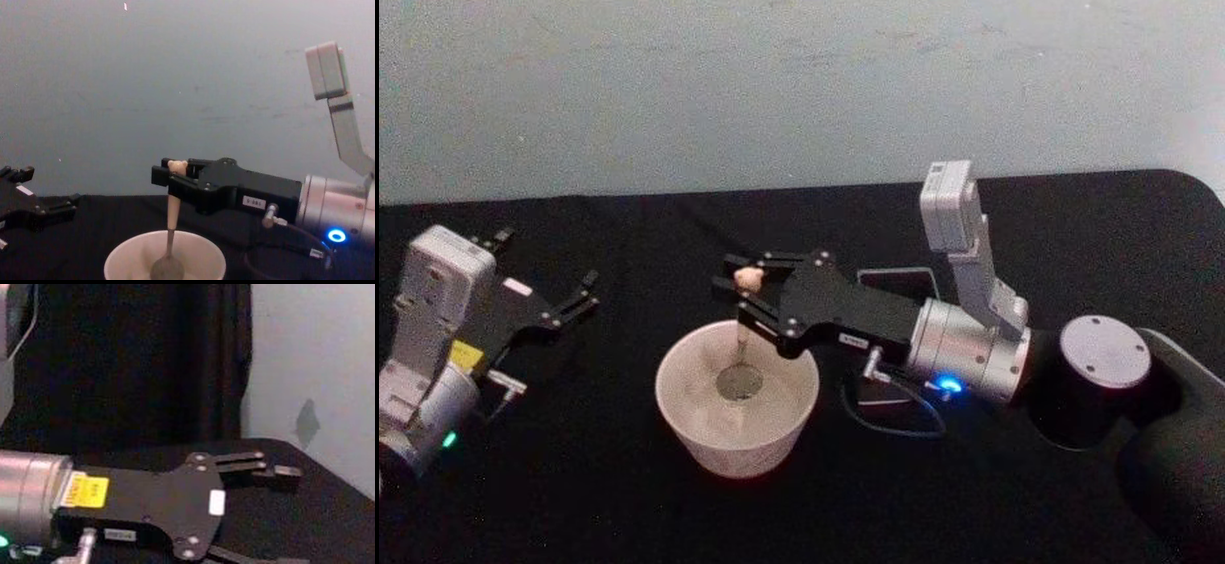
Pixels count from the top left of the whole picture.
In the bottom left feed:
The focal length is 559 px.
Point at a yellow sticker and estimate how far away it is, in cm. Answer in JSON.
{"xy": [91, 493], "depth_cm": 33.2}
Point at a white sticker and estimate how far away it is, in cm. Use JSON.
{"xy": [214, 501], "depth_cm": 33.9}
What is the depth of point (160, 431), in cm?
101.0
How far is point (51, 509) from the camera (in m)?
0.320
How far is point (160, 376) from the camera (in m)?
0.979
